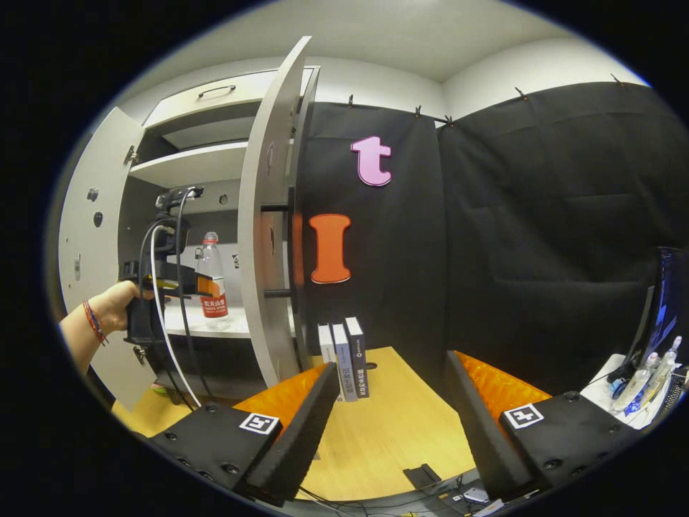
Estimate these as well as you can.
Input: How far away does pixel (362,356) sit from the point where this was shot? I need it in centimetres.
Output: 61.4 centimetres
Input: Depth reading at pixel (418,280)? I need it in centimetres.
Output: 101.4 centimetres
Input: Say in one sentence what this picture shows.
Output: It shows a wide-angle view past an open gripper of a yellow wooden tabletop with books, an open cabinet where a hand-held device is near a bottle, and black cloth hung behind.
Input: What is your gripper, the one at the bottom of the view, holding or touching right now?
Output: My gripper is open and isn't holding anything.
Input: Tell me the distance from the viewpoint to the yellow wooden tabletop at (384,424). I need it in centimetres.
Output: 48.4 centimetres
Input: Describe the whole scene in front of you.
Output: A yellow wooden tabletop with three upright books or book-like boxes stands in front of black cloth hung on the walls, with a pink letter t and an orange letter I on it. On the left is an open white cabinet, where a hand holds a second black gripper device near a plastic bottle with a red label. Some clear bottles stand on a white surface at the right, next to what looks like a dark screen.
